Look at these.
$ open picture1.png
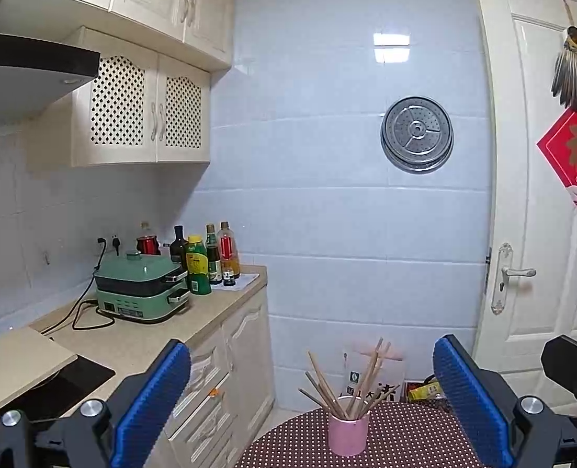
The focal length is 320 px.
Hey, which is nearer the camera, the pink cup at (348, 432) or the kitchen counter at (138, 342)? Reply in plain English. Between the pink cup at (348, 432) and the kitchen counter at (138, 342), the one that comes first in depth is the pink cup.
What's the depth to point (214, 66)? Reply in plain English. The estimated depth of point (214, 66) from the camera is 1.258 meters.
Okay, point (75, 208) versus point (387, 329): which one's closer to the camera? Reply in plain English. For point (75, 208) versus point (387, 329), closer to the camera is point (75, 208).
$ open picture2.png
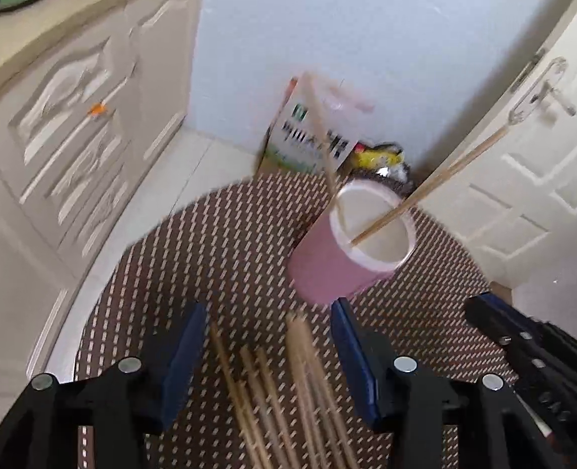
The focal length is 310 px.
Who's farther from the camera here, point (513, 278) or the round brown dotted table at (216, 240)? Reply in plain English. Of point (513, 278) and the round brown dotted table at (216, 240), the one with the larger depth is point (513, 278).
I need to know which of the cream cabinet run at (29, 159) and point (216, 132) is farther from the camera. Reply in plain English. Of the cream cabinet run at (29, 159) and point (216, 132), the one with the larger depth is point (216, 132).
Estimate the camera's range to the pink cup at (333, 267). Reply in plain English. From the viewpoint of this photo, the pink cup at (333, 267) is 0.249 meters away.
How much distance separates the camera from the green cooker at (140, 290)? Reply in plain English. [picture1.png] The range from the camera to the green cooker at (140, 290) is 0.925 meters.
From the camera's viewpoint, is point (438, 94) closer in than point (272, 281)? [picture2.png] nope
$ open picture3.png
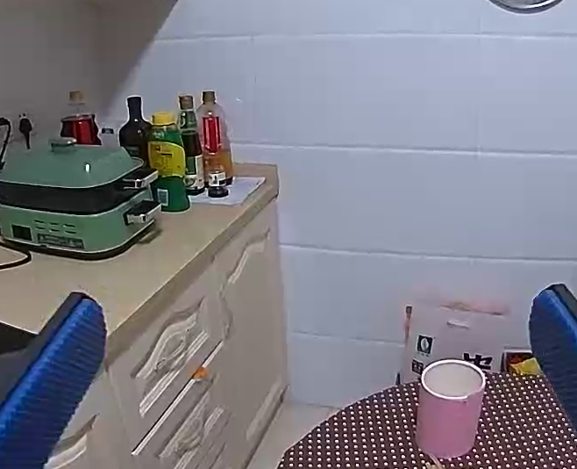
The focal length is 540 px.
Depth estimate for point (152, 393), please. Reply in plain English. Point (152, 393) has a depth from the camera of 0.923 meters.
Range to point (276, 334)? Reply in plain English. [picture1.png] Seen from the camera, point (276, 334) lies at a depth of 1.459 meters.
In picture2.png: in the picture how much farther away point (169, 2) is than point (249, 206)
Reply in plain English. Subtracting the depth of point (249, 206) from that of point (169, 2) gives 0.249 meters.
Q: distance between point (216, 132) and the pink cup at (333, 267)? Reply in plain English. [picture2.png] Point (216, 132) and the pink cup at (333, 267) are 1.148 meters apart.
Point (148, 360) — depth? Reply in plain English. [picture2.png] Judging by eye, point (148, 360) is 0.078 meters from the camera.
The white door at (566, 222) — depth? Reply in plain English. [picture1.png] Seen from the camera, the white door at (566, 222) lies at a depth of 0.787 meters.
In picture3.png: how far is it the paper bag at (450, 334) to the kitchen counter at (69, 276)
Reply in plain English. The estimated distance from the kitchen counter at (69, 276) to the paper bag at (450, 334) is 0.884 meters.
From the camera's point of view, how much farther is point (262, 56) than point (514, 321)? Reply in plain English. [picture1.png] Relative to the camera, point (262, 56) is deeper than point (514, 321) by 0.343 meters.
